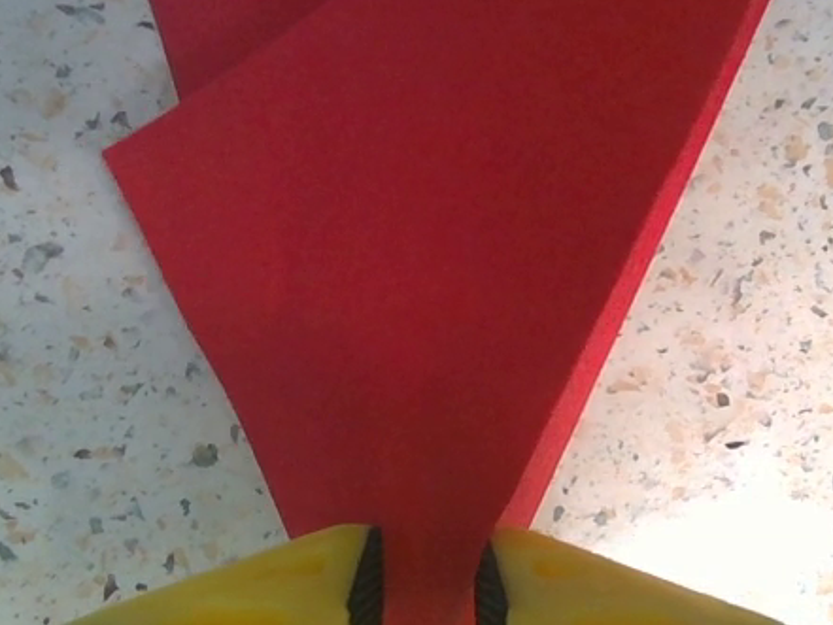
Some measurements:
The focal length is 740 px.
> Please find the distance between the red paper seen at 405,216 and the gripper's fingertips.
4.5 cm
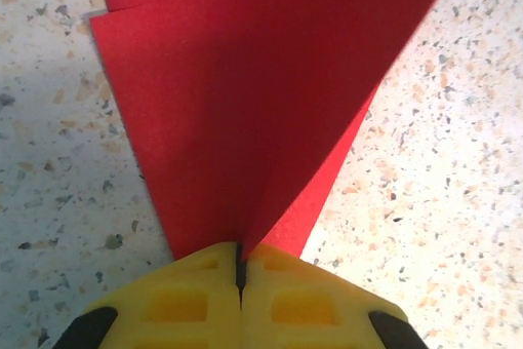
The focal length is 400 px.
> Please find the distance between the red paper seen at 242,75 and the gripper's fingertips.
4.5 cm
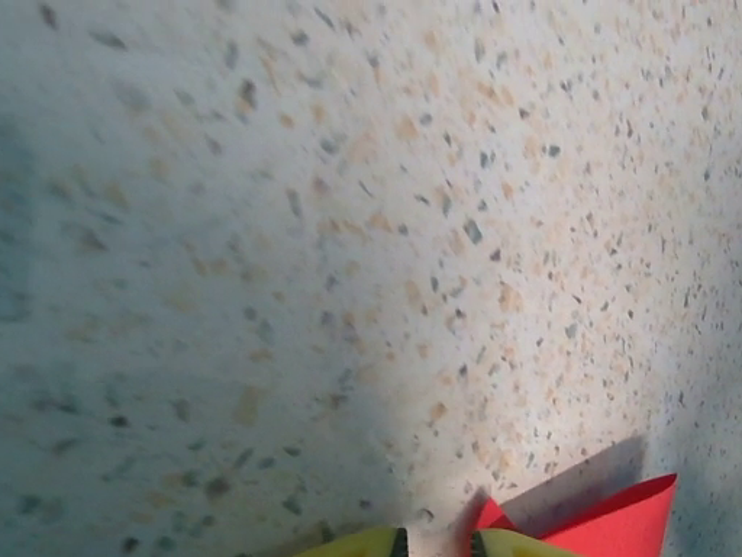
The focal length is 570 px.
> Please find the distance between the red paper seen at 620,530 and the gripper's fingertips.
6.2 cm
